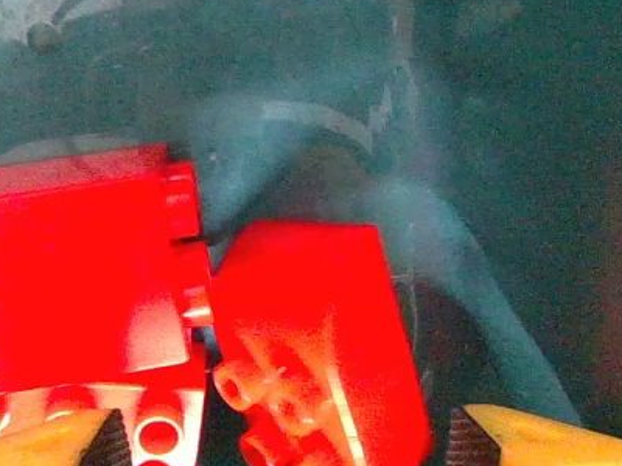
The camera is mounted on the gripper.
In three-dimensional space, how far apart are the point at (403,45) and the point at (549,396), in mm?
I'd say 68 millimetres.
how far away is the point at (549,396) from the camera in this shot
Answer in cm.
Depth: 10 centimetres.
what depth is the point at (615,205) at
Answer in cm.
Estimated at 8 centimetres.
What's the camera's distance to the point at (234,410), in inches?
Close to 5 inches.
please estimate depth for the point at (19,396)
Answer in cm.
Roughly 10 centimetres from the viewpoint.
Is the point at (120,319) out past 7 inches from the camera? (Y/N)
N
